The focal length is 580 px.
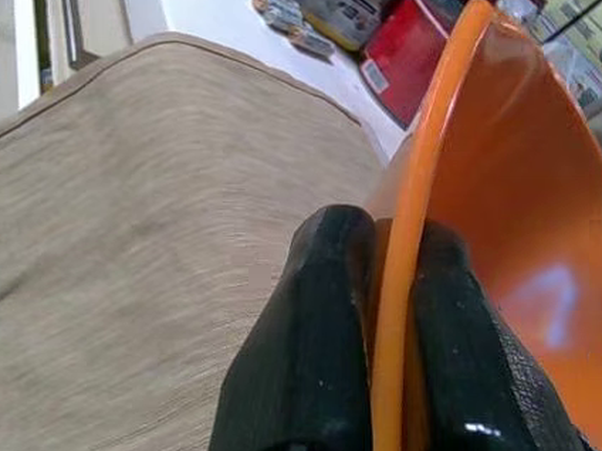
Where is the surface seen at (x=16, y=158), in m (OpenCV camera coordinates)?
(-0.161, -0.038, 0.333)

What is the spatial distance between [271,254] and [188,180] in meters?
0.05

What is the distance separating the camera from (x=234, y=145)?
0.30 meters

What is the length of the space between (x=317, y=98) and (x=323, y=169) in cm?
8.0

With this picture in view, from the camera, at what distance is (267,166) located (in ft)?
1.03

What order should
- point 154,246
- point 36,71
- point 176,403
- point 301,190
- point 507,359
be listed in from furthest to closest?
point 36,71 > point 301,190 > point 154,246 > point 176,403 > point 507,359

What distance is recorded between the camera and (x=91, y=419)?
24.4 cm

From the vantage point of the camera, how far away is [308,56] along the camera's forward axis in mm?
468

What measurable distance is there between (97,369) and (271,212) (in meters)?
0.11

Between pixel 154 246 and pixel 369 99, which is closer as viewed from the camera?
pixel 154 246

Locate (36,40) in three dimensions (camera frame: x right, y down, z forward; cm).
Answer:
(-23.4, -16.4, 51.2)

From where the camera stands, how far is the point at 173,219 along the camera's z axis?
269mm

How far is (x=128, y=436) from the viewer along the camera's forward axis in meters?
0.23

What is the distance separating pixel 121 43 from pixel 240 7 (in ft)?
0.30

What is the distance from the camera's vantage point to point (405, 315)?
0.07 metres

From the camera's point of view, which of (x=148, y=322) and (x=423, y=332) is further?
(x=148, y=322)

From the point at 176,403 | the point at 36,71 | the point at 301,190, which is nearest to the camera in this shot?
the point at 176,403

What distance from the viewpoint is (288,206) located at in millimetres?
305

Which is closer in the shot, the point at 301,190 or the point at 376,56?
the point at 301,190

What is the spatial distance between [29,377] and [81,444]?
0.170 ft

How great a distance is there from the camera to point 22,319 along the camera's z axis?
292 millimetres

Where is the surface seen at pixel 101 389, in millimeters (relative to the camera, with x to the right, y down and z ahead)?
(-83, 69, 249)
